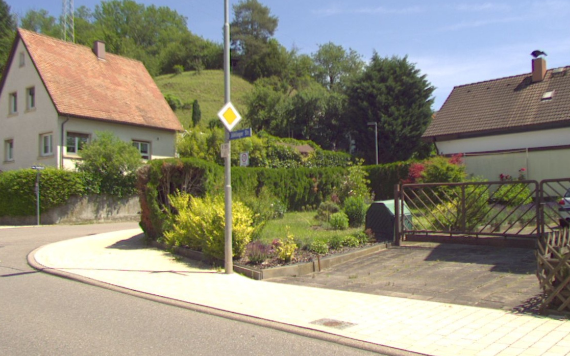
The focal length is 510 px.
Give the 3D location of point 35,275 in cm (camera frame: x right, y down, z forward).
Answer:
(-485, 184, 987)

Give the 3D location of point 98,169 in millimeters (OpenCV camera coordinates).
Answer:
(-9980, -451, 27198)

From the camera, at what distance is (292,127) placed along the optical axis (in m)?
48.5

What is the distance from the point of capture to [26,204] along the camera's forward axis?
82.6 feet

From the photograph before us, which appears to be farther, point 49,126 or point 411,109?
point 411,109

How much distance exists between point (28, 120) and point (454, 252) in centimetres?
2707

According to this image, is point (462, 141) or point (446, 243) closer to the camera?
point (446, 243)

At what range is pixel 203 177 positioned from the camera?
550 inches

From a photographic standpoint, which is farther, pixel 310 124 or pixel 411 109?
pixel 310 124

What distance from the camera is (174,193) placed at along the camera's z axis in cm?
1447

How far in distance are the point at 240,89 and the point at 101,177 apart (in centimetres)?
3999

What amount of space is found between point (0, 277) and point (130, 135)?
23.0 metres

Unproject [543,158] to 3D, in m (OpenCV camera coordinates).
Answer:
(11.79, -0.84, 23.27)

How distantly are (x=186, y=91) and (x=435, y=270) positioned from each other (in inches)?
2244

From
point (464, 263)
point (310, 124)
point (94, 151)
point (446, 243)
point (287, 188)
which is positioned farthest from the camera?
point (310, 124)

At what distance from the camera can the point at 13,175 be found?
25320 mm

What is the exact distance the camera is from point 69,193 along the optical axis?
2587 cm

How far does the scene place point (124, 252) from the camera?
12.9 metres

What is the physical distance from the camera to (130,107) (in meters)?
32.7

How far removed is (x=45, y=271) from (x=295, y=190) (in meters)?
15.4

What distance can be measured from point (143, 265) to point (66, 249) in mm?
4630

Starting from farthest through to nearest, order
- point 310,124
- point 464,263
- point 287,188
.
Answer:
point 310,124, point 287,188, point 464,263

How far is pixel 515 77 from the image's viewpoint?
31270 mm
